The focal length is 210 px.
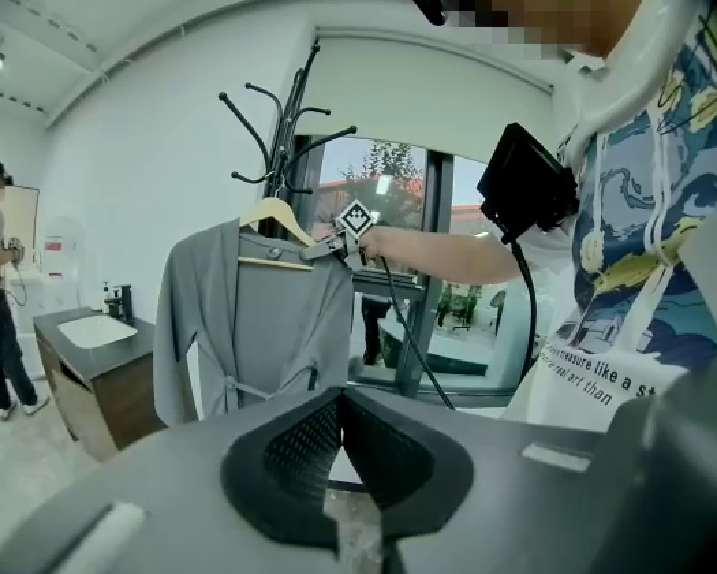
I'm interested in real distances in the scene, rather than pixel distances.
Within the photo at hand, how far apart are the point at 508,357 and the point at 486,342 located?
9.21 inches

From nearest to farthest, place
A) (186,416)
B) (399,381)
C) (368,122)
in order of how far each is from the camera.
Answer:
(186,416)
(368,122)
(399,381)

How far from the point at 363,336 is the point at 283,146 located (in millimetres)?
913

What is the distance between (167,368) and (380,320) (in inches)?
35.76

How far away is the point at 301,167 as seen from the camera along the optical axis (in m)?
0.950

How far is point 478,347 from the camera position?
3.829 ft

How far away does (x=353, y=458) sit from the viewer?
92mm

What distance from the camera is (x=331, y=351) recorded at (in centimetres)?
53.8

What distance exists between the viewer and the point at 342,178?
983 mm

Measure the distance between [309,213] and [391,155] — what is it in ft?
1.715

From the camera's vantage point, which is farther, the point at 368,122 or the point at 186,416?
the point at 368,122

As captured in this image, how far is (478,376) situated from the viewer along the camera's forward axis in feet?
3.907

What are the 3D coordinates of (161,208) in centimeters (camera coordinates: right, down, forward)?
(-92.1, -38.2, 69.9)

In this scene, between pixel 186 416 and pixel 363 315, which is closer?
pixel 186 416

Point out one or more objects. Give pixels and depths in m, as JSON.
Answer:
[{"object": "robe", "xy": [261, 310], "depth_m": 0.467}]

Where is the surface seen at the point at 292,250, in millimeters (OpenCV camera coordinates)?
(-159, -89, 483)

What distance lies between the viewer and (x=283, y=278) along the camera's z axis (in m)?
0.476

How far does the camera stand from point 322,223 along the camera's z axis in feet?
3.294
